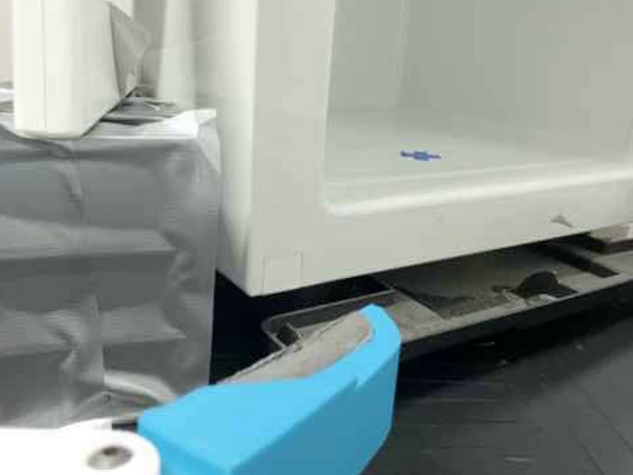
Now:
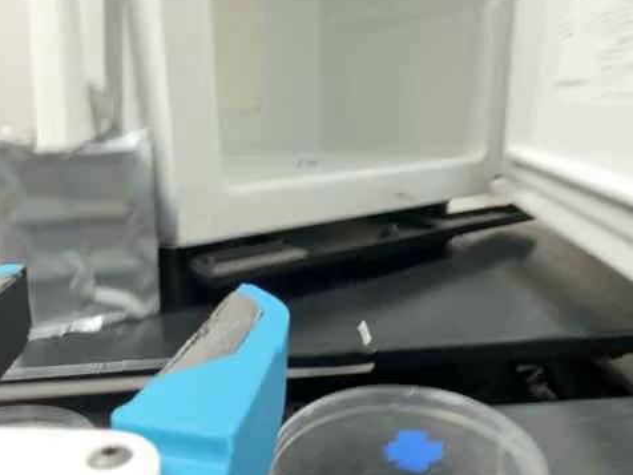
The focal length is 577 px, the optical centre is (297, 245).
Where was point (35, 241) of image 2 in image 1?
[3, 292]
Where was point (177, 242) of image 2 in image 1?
[245, 290]
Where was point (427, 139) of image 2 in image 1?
[570, 129]
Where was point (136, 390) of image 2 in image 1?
out of view
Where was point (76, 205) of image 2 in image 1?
[81, 234]
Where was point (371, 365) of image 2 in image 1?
out of view
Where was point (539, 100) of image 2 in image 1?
out of view
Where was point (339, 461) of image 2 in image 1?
out of view
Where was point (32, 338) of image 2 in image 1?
out of view
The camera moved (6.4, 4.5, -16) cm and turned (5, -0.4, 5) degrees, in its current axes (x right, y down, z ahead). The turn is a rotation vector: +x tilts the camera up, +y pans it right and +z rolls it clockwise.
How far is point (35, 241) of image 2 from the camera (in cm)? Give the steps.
Same point in image 1: (3, 292)
Lens distortion: small
With the camera's turn undone = (3, 292) rotated by (-5, 0.4, -5) degrees = (12, 369)
Disparity in y = 369 - 241 = 128 px
Pixels from centre = 369 - 245 = 124 px
Depth = (focal length * move down - pixels from centre * move ahead) / disparity = (577 * 4.5 - 124 * (-16)) / 128 = (2596.5 - (-1984)) / 128 = 4580.5 / 128 = 35.8 cm
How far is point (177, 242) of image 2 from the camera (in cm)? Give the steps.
Same point in image 1: (245, 290)
Lens distortion: small
With the camera's turn undone = (245, 290) rotated by (-5, 0.4, -5) degrees = (255, 345)
Disparity in y = 345 - 242 = 103 px
Pixels from centre = 345 - 245 = 100 px
Depth = (focal length * move down - pixels from centre * move ahead) / disparity = (577 * 4.5 - 100 * (-16)) / 103 = (2596.5 - (-1600)) / 103 = 4196.5 / 103 = 40.7 cm
